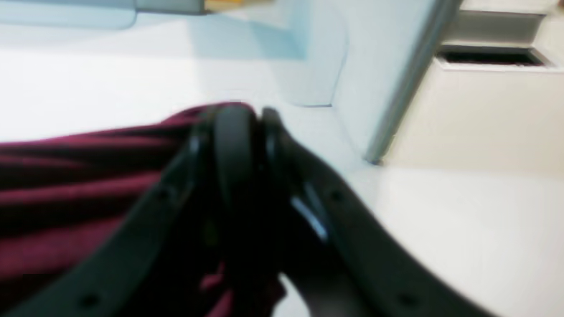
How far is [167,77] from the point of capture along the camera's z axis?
511 mm

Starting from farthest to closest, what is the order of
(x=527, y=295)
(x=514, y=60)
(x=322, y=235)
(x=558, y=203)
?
(x=514, y=60) > (x=558, y=203) > (x=527, y=295) > (x=322, y=235)

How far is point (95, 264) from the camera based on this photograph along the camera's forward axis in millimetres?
64

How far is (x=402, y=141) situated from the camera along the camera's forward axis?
50.2 cm

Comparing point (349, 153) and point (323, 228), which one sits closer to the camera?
point (323, 228)

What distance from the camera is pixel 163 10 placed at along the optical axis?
62.6cm

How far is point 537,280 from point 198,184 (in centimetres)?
40.2

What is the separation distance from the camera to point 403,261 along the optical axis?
0.068 metres

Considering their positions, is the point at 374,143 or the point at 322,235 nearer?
the point at 322,235

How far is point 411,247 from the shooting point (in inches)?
14.97

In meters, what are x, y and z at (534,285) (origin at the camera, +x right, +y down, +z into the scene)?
(0.232, 0.117, 0.377)

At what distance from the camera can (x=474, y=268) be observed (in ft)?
1.238

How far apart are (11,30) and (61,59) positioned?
10.8 centimetres

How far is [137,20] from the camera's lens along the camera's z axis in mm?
608

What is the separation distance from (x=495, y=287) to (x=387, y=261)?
0.358 metres

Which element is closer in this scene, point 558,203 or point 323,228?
point 323,228

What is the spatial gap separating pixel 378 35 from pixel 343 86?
0.292 ft

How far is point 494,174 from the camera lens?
486mm

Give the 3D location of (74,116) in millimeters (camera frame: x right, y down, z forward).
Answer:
(-233, -47, 426)

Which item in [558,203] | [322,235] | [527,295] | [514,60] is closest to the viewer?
[322,235]

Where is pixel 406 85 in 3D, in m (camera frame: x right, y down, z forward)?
(0.116, -0.068, 0.380)

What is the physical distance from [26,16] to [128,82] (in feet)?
0.732

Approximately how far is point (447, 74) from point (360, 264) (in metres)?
0.655
